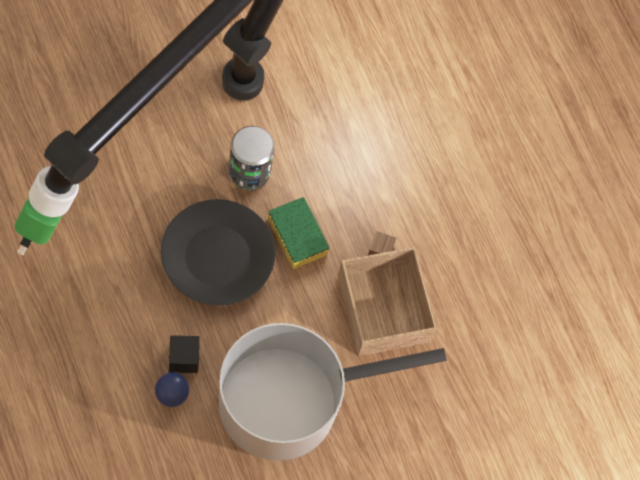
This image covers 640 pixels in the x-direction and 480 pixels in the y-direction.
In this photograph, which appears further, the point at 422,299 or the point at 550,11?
the point at 550,11

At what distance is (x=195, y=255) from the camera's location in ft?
10.028

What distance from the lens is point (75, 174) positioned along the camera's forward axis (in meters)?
2.710

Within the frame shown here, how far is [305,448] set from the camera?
9.528ft

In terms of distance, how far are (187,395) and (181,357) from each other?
0.063 metres

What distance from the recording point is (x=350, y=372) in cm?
288.3

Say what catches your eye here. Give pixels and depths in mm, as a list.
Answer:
- cube (381, 243): 3059 mm
- ball (172, 389): 2909 mm

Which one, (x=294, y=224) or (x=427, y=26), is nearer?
(x=294, y=224)

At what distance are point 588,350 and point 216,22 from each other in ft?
2.791

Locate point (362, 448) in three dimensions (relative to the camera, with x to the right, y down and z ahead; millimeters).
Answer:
(70, 343, 2958)

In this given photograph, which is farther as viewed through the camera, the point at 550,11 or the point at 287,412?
the point at 550,11

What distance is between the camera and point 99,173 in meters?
3.103

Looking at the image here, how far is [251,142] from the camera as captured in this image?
3029 millimetres

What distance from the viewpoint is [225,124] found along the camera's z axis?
3160 mm

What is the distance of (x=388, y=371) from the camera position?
9.464 ft

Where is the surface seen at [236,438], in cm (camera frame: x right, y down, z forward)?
(-13.5, 32.2, 291.5)

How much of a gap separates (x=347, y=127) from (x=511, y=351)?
0.494m

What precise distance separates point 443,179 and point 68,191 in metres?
0.710
